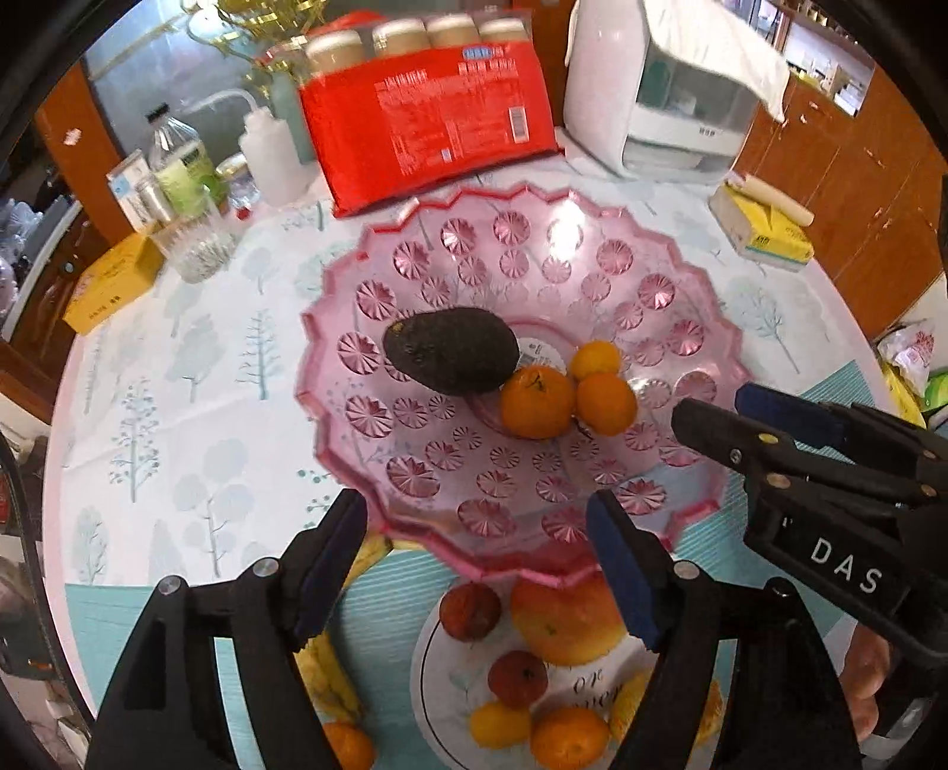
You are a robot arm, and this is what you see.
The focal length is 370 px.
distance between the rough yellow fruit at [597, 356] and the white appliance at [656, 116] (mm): 318
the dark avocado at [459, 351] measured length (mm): 75
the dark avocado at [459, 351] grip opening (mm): 50
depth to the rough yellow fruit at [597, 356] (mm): 224
